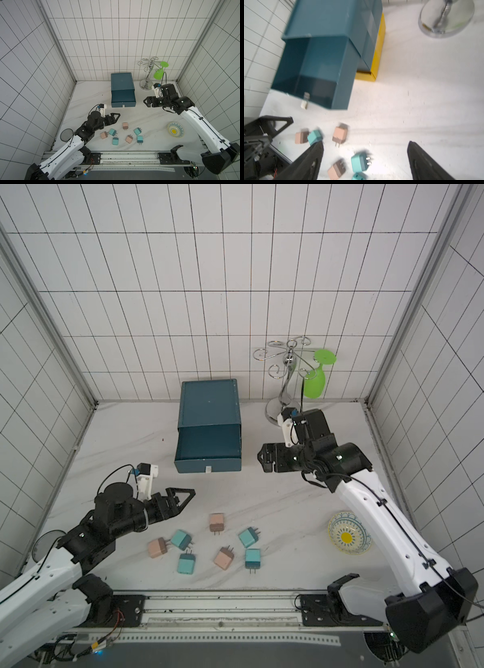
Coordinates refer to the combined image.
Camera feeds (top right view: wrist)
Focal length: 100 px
Input: From the camera's point of view, is the surface at (257, 82) or the plugs at (340, 135) farther away?
(A) the plugs at (340, 135) (B) the surface at (257, 82)
Output: B
Input: What's the camera's distance to the yellow box at (379, 46)?
(A) 35.3 cm (B) 18.0 cm
Output: A
Input: which is deeper the surface at (331, 122) or the drawer at (321, 65)
(A) the drawer at (321, 65) (B) the surface at (331, 122)
Output: B
Input: How far back from the lens is the surface at (441, 7)?
(A) 22.4 cm (B) 33.2 cm
Output: B
Input: Depth of the surface at (414, 96) from the viewer?
(A) 150.9 cm (B) 89.9 cm (C) 31.9 cm (D) 53.6 cm
Output: C
Input: please estimate depth for the surface at (396, 73)
(A) 55.9 cm (B) 35.6 cm
Output: B
Input: From where this photo was taken, how far away is the surface at (413, 78)?
(A) 15.4 cm (B) 7.1 cm (C) 33.3 cm (D) 72.2 cm
Output: C
